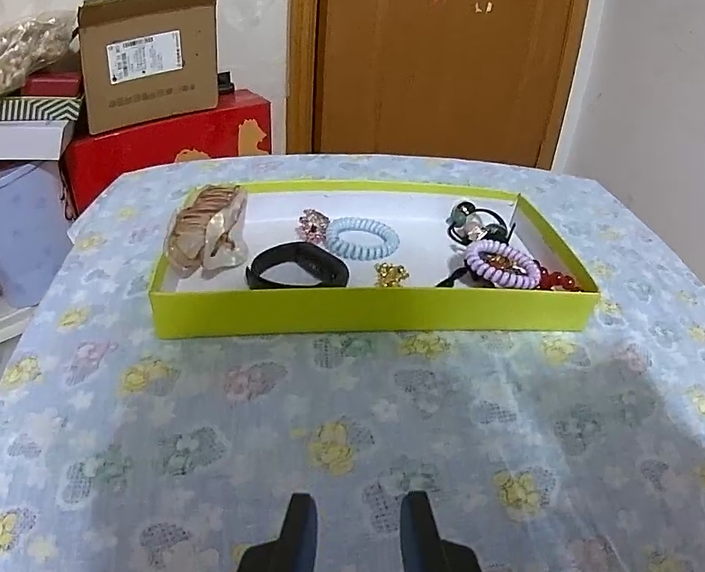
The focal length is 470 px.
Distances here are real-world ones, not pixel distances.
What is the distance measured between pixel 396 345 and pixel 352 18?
93.0 centimetres

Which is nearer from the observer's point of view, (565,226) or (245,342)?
(245,342)

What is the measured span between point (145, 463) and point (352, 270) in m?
0.19

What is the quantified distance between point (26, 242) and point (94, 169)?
0.18m

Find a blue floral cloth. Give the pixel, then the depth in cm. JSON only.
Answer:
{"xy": [363, 412], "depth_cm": 22.3}

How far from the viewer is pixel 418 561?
80 mm

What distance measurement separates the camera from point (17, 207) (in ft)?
2.01

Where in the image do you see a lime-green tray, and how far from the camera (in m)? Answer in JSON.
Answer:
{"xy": [363, 319], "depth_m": 0.267}

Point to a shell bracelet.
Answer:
(204, 230)

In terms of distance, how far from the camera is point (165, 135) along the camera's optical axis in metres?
0.78

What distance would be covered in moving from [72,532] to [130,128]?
0.76 m

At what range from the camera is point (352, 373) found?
0.803ft

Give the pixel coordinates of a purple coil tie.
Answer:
(503, 266)

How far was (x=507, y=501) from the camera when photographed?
0.18m

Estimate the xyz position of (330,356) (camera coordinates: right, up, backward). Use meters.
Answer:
(-0.012, -0.039, -0.255)

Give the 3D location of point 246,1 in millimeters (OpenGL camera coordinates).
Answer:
(-219, 626, -849)

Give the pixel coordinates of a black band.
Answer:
(299,266)

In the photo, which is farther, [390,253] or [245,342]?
[390,253]

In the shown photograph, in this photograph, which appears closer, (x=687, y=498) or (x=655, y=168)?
(x=687, y=498)

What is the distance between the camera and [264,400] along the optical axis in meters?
0.23

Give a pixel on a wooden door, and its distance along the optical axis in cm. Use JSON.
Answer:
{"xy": [439, 18], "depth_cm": 101.2}

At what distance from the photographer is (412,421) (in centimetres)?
22.0

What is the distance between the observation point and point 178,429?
207 mm
